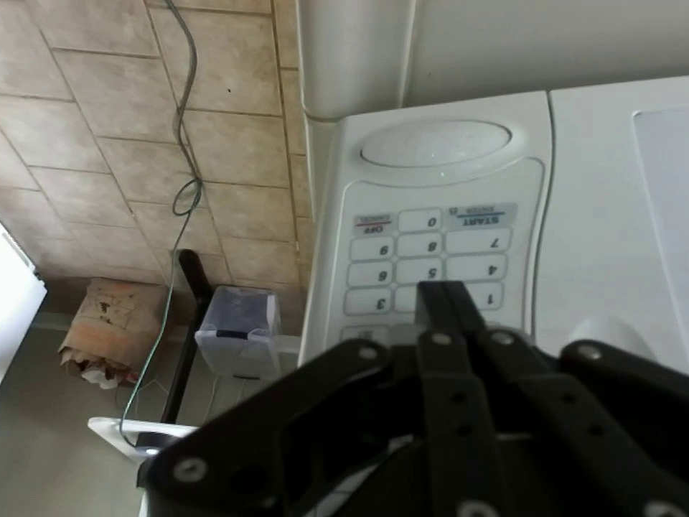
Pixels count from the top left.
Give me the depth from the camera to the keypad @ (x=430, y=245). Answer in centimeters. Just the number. 20.3
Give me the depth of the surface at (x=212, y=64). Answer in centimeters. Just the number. 140.9
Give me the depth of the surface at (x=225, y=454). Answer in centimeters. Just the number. 8.8
